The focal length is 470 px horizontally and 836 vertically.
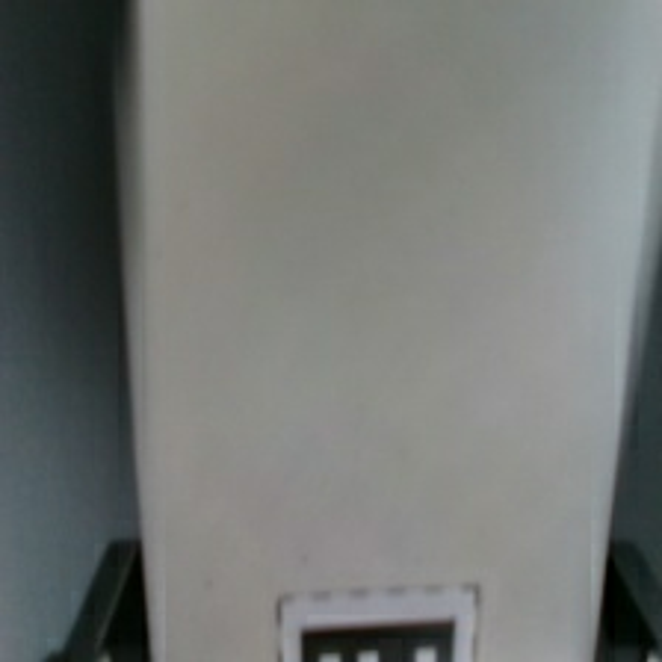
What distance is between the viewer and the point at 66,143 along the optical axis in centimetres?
8.0

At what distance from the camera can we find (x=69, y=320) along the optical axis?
0.084 metres

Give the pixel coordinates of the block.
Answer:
(379, 297)

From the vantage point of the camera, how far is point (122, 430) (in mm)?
88

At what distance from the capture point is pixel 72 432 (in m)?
0.088

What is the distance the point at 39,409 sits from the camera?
86mm

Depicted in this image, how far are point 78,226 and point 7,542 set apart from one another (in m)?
0.039

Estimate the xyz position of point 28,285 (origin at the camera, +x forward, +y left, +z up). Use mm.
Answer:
(83, 54, 4)

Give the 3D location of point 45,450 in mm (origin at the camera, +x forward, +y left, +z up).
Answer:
(88, 54, -13)

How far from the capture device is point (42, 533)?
90 millimetres

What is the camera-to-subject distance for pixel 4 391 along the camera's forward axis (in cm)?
8.5

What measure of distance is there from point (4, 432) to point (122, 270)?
2.9 centimetres

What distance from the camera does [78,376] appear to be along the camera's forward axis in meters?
0.086

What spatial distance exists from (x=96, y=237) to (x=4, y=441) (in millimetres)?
29

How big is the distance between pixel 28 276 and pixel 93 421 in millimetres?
18
